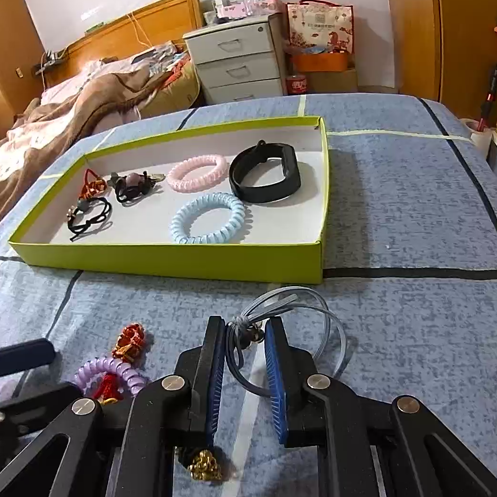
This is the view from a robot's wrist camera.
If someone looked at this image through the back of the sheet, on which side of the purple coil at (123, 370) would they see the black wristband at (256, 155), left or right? left
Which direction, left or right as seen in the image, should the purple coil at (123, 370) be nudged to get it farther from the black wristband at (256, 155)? left
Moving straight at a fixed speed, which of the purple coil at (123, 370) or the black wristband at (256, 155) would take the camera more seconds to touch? the black wristband
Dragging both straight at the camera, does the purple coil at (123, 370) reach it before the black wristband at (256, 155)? yes
